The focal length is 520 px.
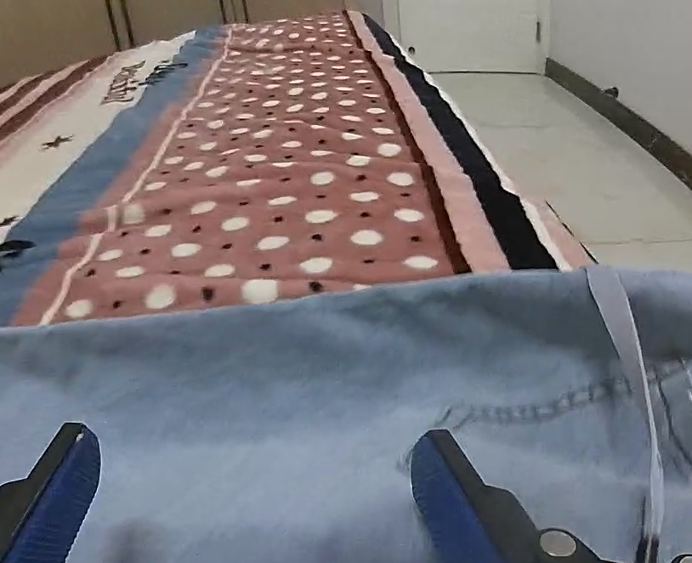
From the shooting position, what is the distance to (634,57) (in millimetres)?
1711

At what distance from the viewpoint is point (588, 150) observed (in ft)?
5.750

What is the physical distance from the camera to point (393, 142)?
1.512 ft

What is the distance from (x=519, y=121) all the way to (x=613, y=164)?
0.471 m

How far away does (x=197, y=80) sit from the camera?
729mm

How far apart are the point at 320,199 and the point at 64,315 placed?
0.194 metres

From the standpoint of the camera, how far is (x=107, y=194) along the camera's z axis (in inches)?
16.94

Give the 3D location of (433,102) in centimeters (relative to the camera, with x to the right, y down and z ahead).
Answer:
(10.6, -20.3, 57.3)

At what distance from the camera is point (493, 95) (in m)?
2.253

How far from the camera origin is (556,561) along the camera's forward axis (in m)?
0.068

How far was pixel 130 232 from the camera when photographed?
36.5cm

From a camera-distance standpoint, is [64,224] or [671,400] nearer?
[671,400]

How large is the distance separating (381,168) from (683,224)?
1.359m

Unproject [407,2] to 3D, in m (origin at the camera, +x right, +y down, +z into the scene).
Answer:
(0.349, -1.349, 2.291)

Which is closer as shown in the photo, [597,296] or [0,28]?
[597,296]

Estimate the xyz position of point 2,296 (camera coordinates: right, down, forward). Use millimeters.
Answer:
(-241, 9, 313)

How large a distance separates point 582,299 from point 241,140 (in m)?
0.387

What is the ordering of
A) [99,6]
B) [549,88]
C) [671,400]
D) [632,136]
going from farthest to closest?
[549,88] > [632,136] > [99,6] > [671,400]

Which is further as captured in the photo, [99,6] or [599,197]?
[99,6]

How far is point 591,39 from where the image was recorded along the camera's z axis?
2.003 m

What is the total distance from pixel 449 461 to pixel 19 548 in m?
0.080

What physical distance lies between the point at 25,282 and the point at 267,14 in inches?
69.08

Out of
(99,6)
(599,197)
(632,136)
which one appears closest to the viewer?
(599,197)
